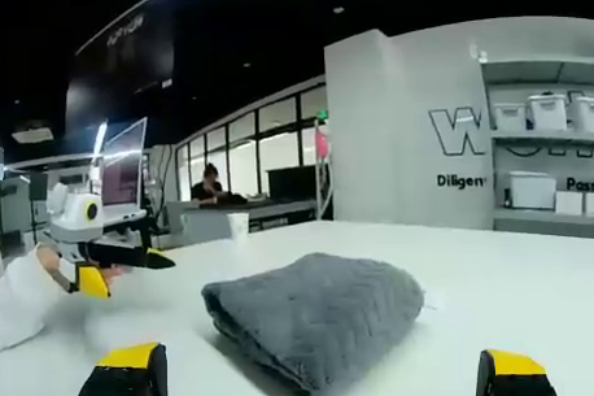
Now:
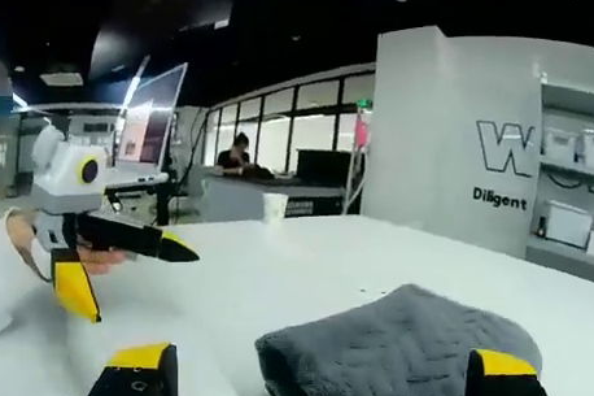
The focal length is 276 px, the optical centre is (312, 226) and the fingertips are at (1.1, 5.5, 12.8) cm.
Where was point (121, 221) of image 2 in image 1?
[117, 245]
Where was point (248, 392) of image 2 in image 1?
[209, 336]
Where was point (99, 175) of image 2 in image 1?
[98, 214]
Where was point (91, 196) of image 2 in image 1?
[95, 229]
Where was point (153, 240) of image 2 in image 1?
[142, 255]
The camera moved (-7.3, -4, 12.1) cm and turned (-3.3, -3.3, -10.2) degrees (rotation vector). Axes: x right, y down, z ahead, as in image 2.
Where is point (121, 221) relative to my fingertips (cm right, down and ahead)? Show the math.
In image 1: (117, 245)
Lens distortion: too large to triangulate
Estimated depth: about 24.0 cm
Right of the camera: about -20.2 cm
Down from the camera: about -0.5 cm
Offset = (right, down, depth) - fingertips = (-20.2, -0.5, 24.0) - (1.1, 5.5, 12.8) = (-21.3, -6.0, 11.2) cm
Between the fingers? no
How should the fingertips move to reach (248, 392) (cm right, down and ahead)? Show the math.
In image 1: (209, 336)
Lens distortion: too large to triangulate
Estimated depth: about 18.3 cm
Right of the camera: about -5.0 cm
Down from the camera: about 13.0 cm
Offset = (right, down, depth) - fingertips = (-5.0, 13.0, 18.3) - (1.1, 5.5, 12.8) = (-6.1, 7.5, 5.5) cm
Between the fingers? no
